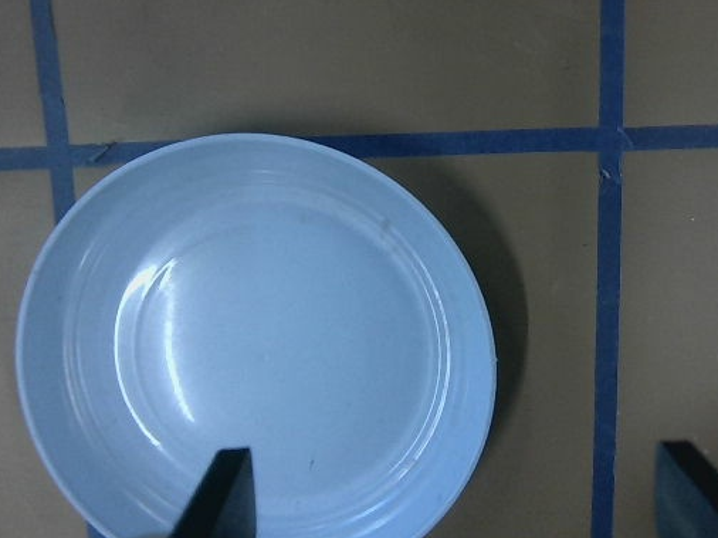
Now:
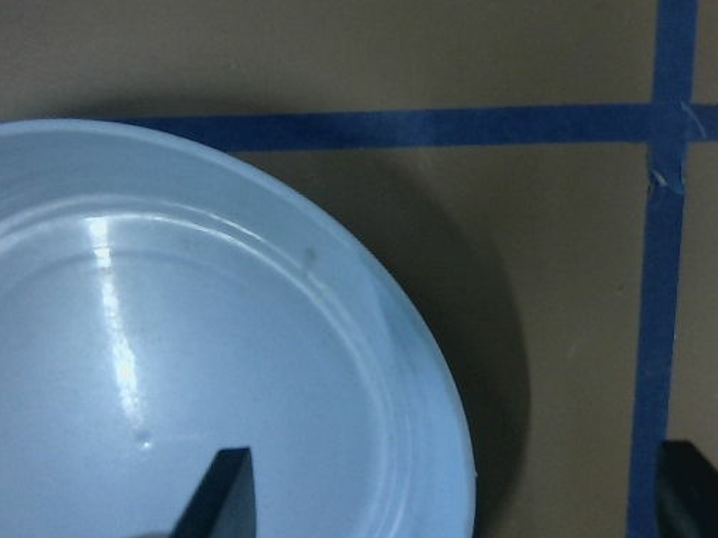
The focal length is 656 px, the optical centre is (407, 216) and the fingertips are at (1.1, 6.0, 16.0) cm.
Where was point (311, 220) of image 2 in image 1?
[393, 196]
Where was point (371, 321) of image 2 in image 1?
[427, 266]
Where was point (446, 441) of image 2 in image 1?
[475, 348]
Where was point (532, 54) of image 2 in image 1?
[525, 97]
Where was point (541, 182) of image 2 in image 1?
[532, 176]
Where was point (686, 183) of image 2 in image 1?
[622, 177]
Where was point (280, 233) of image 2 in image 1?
[370, 207]
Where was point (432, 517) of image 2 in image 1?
[465, 405]
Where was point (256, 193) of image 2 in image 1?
[359, 180]
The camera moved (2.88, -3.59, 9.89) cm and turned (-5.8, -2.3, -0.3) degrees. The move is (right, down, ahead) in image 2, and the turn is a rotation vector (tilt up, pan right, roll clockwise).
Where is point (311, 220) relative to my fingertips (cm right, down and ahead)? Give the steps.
Same point in image 1: (393, 196)
Lens distortion: small
With the camera's turn undone = (393, 196) rotated by (5.8, 2.3, 0.3) degrees = (420, 129)
Parallax in x = 420 − 311 = 109 px
Pixels from centre = 420 − 407 = 13 px
Depth = (focal length × move right − pixels from centre × move ahead) / parallax = (656 × 2.88 − 13 × 9.89) / 109 = (1889.28 − 128.57) / 109 = 1760.71 / 109 = 16.2 cm
Right of the camera = (x − centre x) × depth / focal length = (311 − 407) × 16.2 / 656 = -2.4 cm
Down from the camera = (y − centre y) × depth / focal length = (220 − 216) × 16.2 / 656 = 0.1 cm
From the fingertips = (right, down, depth) − fingertips = (-2.4, 0.1, 16.2) − (1.1, 6.0, 16.0) = (-3.5, -5.9, 0.2) cm
Between the fingers? no
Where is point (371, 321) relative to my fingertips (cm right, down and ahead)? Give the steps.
Same point in image 1: (427, 266)
Lens distortion: small
With the camera's turn undone = (427, 266) rotated by (5.8, 2.3, 0.3) degrees = (453, 200)
Parallax in y = 200 − 321 = -121 px
Pixels from centre = 200 − 216 = -16 px
Depth = (focal length × move down − pixels from centre × move ahead) / parallax = (656 × (-3.59) − (-16) × 9.89) / (-121) = (-2355.04 − (-158.24)) / (-121) = -2196.8 / (-121) = 18.2 cm
Right of the camera = (x − centre x) × depth / focal length = (371 − 407) × 18.2 / 656 = -1.0 cm
Down from the camera = (y − centre y) × depth / focal length = (321 − 216) × 18.2 / 656 = 2.9 cm
From the fingertips = (right, down, depth) − fingertips = (-1.0, 2.9, 18.2) − (1.1, 6.0, 16.0) = (-2.1, -3.1, 2.2) cm
Between the fingers? no
